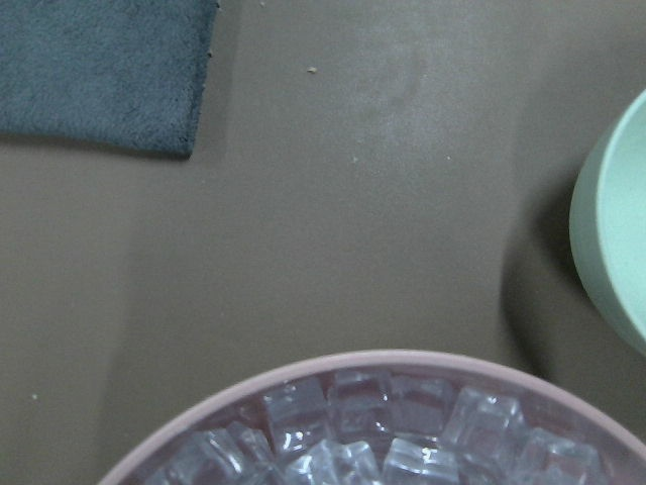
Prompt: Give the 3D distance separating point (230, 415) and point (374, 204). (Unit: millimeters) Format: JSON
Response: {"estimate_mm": 121}

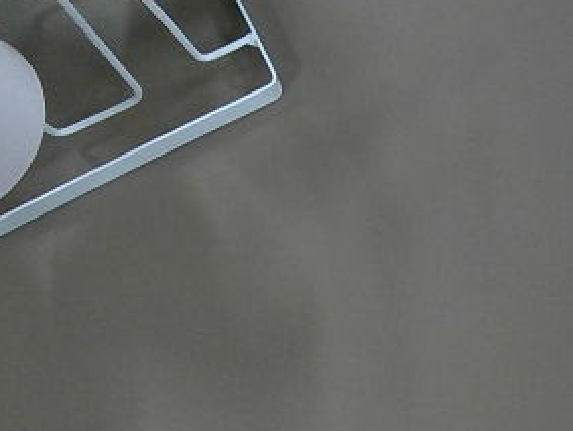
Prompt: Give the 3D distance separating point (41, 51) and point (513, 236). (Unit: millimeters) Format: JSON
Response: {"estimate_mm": 238}

